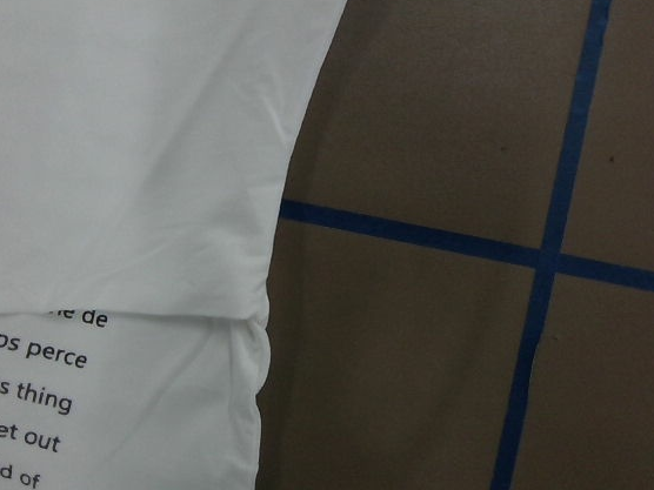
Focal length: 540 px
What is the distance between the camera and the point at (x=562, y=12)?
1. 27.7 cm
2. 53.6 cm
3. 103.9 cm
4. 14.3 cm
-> 1
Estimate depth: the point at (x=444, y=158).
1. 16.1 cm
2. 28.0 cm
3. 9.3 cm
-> 2
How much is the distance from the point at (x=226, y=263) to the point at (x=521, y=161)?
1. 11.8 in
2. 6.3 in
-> 2
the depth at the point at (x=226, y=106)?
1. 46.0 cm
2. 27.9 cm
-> 2
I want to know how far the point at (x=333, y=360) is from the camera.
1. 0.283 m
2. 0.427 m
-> 1
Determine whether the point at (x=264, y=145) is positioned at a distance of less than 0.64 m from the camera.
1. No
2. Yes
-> 2
